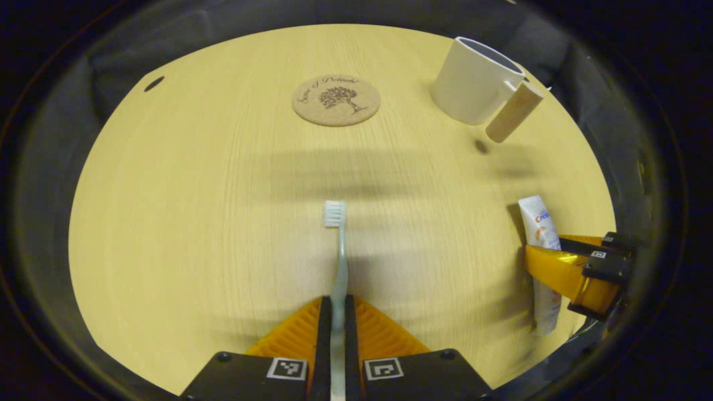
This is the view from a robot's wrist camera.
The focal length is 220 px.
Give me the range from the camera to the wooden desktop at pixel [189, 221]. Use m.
I'd estimate 0.157 meters.
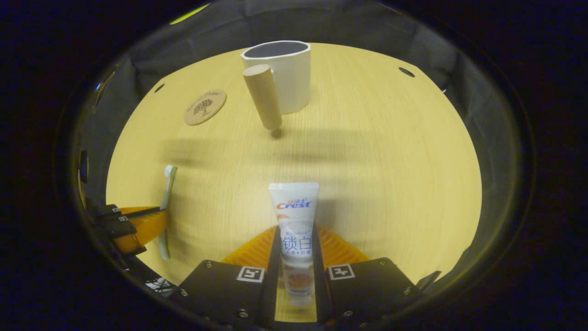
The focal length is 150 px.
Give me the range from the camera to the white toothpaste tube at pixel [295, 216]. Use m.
I'd estimate 0.124 meters.
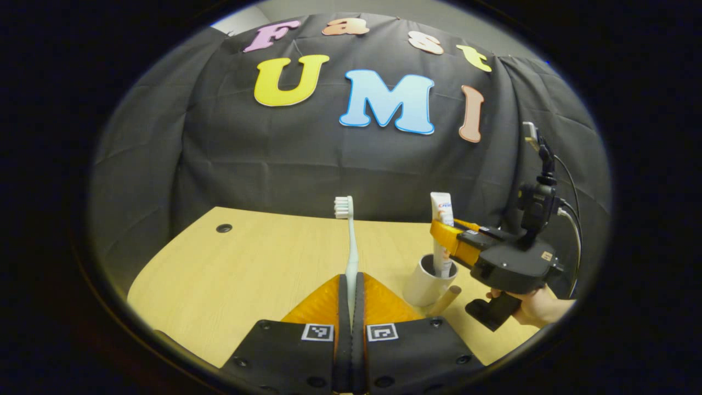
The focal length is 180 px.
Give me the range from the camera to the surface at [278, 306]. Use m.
I'd estimate 0.253 meters.
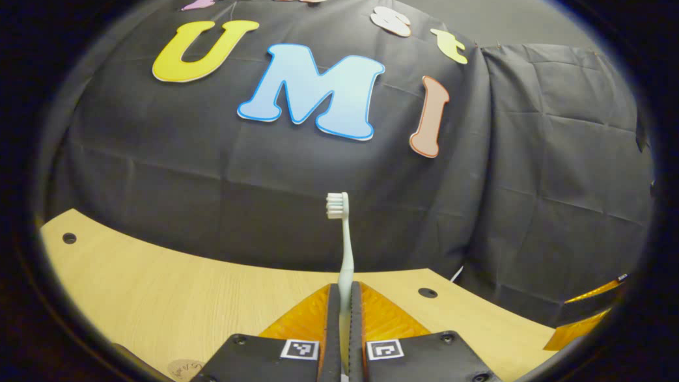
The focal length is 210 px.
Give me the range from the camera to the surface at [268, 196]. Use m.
I'd estimate 0.567 meters.
